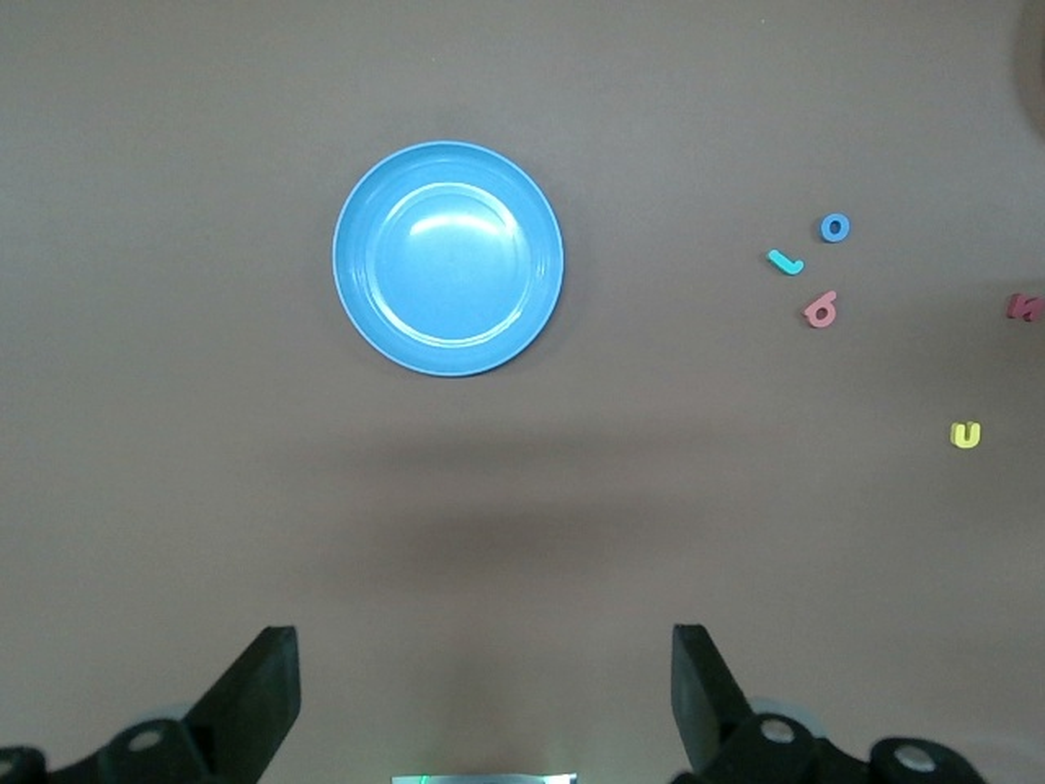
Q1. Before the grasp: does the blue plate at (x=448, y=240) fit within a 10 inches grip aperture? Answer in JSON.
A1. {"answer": true}

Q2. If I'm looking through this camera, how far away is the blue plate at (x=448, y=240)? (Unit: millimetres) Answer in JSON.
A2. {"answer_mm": 560}

